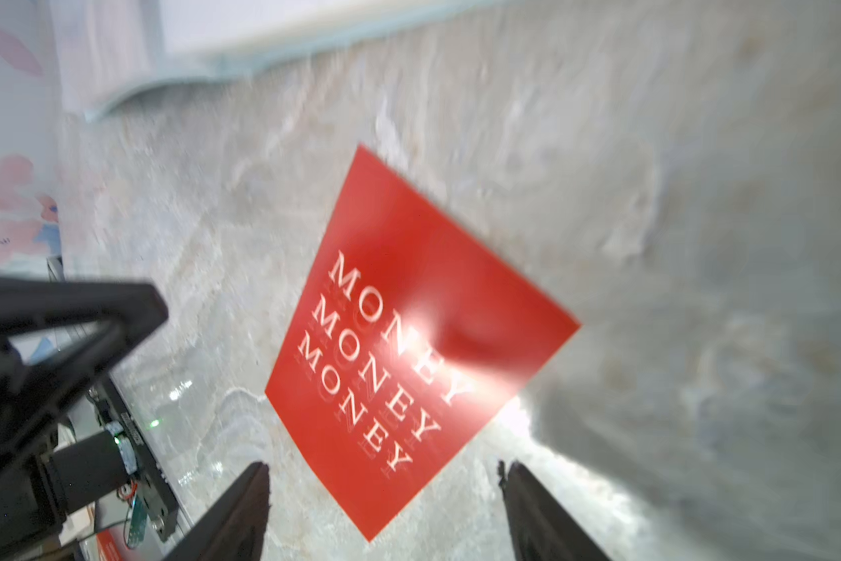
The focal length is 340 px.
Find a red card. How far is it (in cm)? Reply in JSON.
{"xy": [421, 335], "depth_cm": 12.6}
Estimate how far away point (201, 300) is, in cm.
22.6
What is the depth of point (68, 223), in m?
0.39
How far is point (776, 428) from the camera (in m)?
0.07
